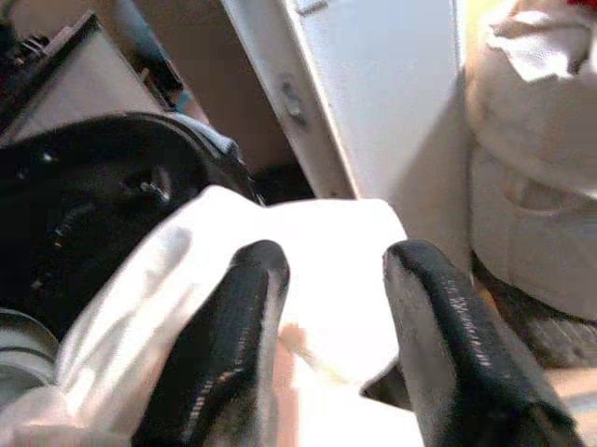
<question>Tell me: the surface at (405, 113) or the surface at (83, 336), which is nearer the camera?</question>
<answer>the surface at (83, 336)</answer>
<question>Let me know the depth of the surface at (408, 138). A rough figure will do.</question>
<answer>37 centimeters</answer>
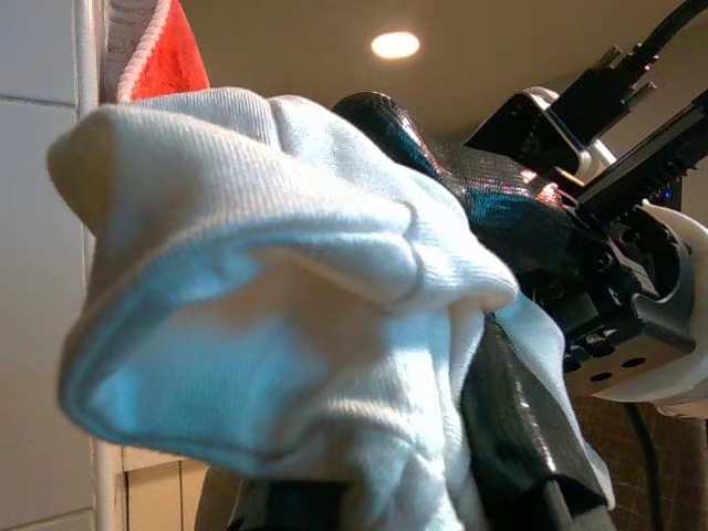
<question>Tell me: the surface at (41, 248) or the surface at (301, 106), which is nearer the camera?</question>
<answer>the surface at (301, 106)</answer>
<question>Let me know the depth of the surface at (604, 352). A rough figure will do.</question>
<answer>11 centimeters</answer>
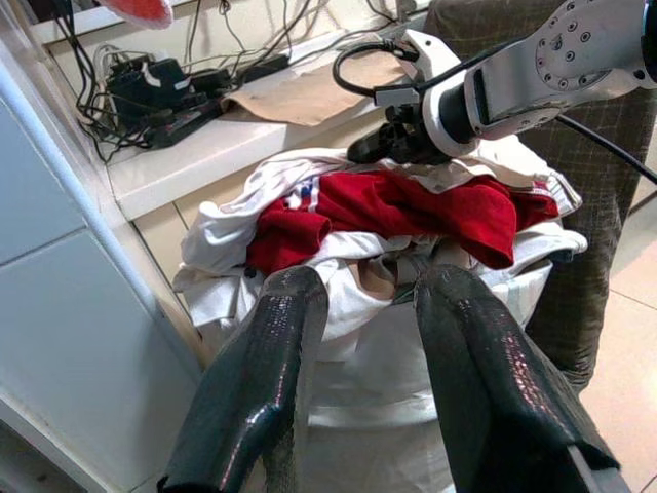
<question>Tell me: the surface at (16, 236) or the surface at (435, 204), which is nearer the camera?</question>
<answer>the surface at (16, 236)</answer>
<question>Let me know the depth of the surface at (181, 271). A rough figure will do.</question>
<answer>36 centimeters</answer>
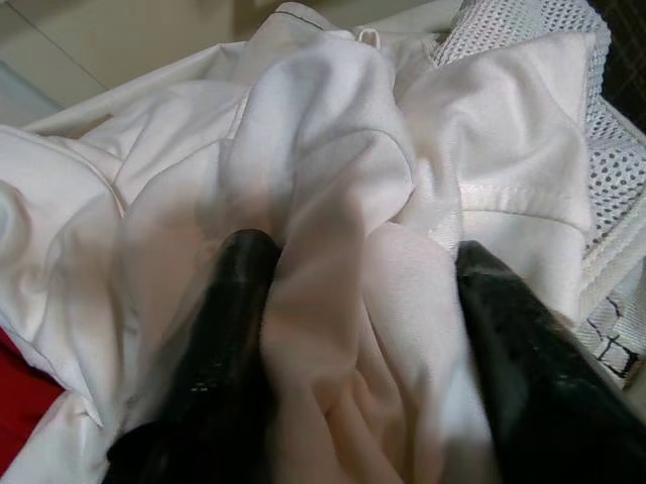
<question>Tell me: the surface at (79, 208) or the surface at (397, 180), which is nearer the camera?</question>
<answer>the surface at (397, 180)</answer>
<question>Let me know the depth of the surface at (108, 259). A rough figure will do.</question>
<answer>12 centimeters</answer>
